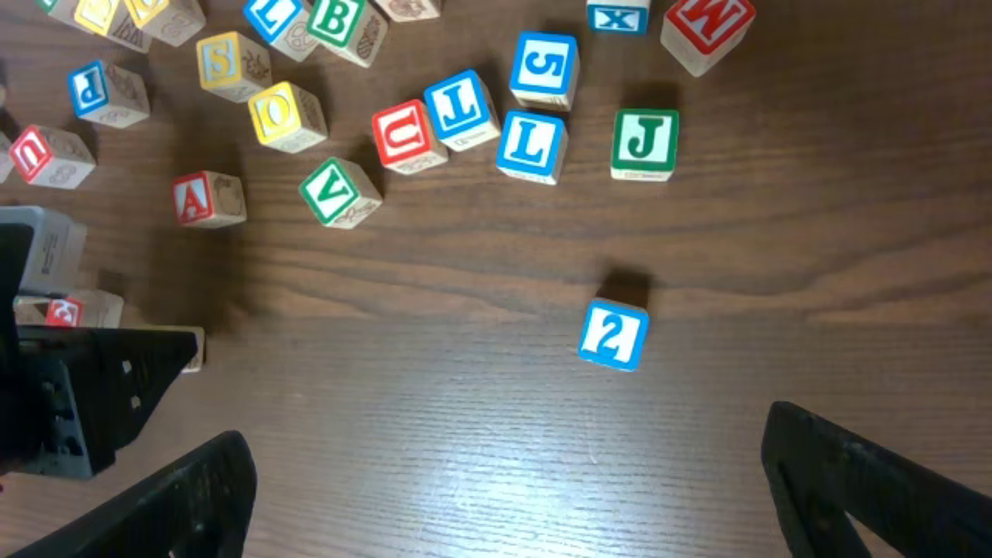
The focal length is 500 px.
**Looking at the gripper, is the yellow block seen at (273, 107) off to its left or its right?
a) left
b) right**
a) left

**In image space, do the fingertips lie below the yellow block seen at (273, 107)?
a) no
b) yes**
b) yes

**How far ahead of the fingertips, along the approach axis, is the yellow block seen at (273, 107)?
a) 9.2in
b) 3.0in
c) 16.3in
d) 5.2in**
a) 9.2in

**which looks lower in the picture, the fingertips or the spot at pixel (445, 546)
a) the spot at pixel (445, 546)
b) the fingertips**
a) the spot at pixel (445, 546)

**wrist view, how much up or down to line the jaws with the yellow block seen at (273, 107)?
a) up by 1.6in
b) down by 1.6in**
a) up by 1.6in

